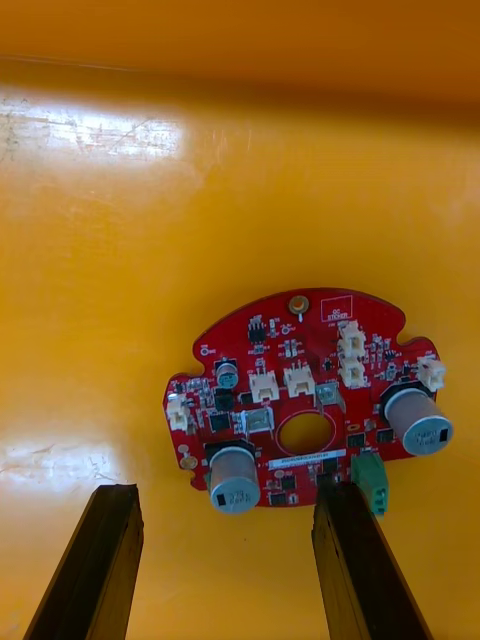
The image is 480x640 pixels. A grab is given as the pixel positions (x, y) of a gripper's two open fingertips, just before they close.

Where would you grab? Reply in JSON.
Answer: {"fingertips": [[175, 474], [285, 464]]}

